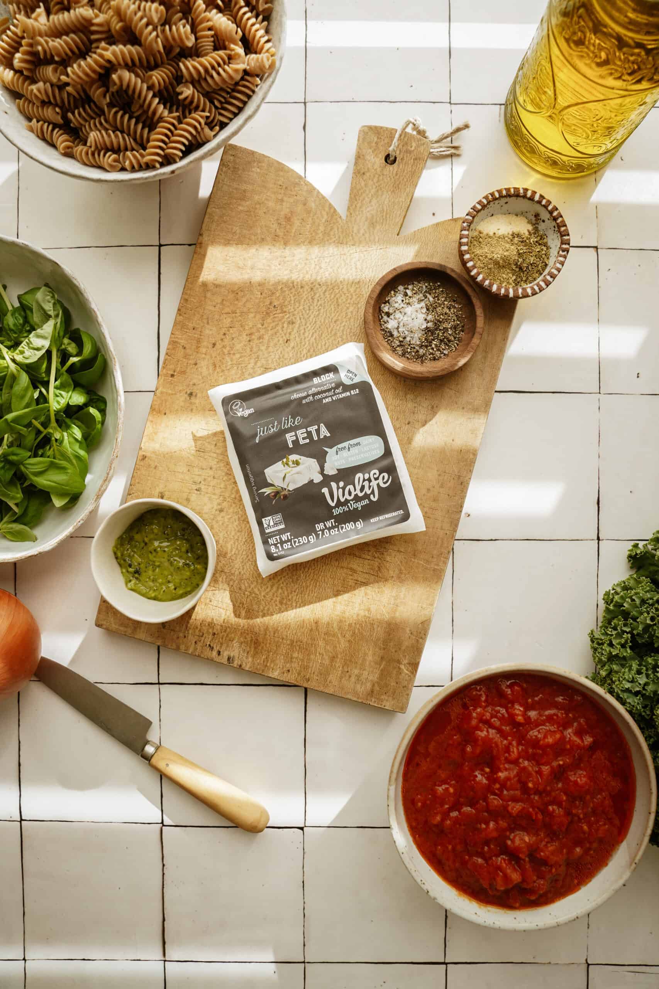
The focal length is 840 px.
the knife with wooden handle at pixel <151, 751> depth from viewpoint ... 0.58 m
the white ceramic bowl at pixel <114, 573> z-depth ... 0.57 m
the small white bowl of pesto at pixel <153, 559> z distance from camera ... 0.57 m
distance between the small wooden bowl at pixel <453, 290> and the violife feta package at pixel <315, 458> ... 0.15 m
